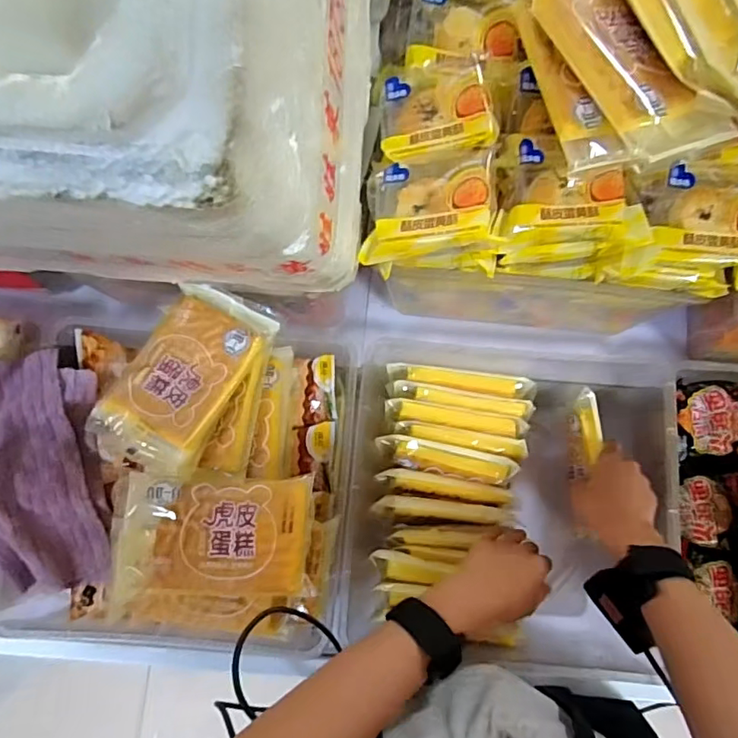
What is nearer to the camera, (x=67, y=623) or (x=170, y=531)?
(x=170, y=531)

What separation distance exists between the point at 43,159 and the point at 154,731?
1.36m

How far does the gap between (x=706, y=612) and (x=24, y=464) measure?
0.58 metres

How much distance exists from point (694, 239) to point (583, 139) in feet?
0.35

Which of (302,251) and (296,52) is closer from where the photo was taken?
(296,52)

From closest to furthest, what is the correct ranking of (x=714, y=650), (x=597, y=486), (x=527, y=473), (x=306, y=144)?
(x=306, y=144)
(x=714, y=650)
(x=597, y=486)
(x=527, y=473)

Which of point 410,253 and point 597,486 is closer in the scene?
point 410,253

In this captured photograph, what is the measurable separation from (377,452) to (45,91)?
435 mm

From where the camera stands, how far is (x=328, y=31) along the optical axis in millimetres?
283

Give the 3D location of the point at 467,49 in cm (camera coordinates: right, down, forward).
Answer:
(7.9, -24.4, 44.9)

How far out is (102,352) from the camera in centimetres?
55.9

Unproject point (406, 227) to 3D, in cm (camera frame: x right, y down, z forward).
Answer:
(2.8, -9.6, 39.5)

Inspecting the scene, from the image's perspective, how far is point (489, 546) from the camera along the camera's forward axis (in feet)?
1.50

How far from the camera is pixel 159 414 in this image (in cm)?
47.3

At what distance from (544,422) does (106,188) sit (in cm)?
59.4

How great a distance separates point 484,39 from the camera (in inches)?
17.55

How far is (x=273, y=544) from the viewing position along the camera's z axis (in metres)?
0.44

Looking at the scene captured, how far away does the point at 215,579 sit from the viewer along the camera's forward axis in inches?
17.26

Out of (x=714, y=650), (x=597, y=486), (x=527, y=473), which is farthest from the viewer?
(x=527, y=473)

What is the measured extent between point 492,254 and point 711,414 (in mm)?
288

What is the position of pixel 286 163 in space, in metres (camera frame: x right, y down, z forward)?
(-0.030, -0.077, 0.223)

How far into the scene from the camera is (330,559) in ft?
1.57

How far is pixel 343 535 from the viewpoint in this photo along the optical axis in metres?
0.49
